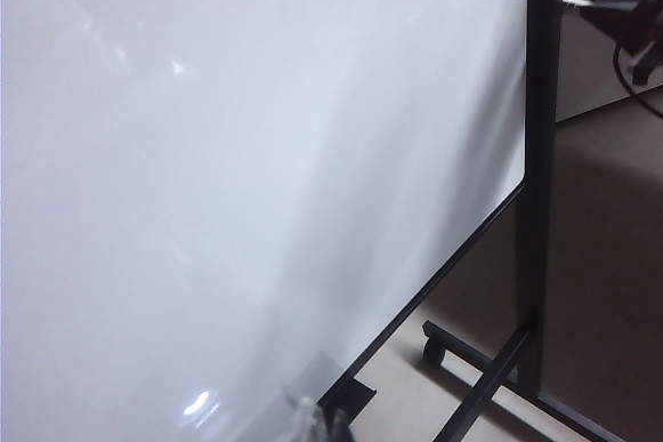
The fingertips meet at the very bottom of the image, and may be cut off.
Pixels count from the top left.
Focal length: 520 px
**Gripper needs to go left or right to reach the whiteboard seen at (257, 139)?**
left

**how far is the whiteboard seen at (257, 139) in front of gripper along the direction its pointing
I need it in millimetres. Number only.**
227

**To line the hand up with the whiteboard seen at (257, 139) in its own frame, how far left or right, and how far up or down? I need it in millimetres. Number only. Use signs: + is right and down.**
[-63, 26]

